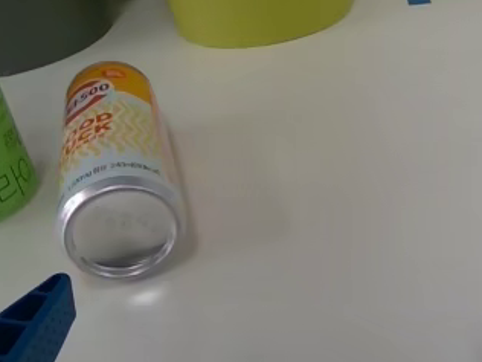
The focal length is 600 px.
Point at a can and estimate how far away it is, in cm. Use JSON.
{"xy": [121, 196], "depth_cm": 23.7}
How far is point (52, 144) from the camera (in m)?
0.380
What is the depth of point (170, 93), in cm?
42.0
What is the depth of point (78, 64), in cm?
49.6
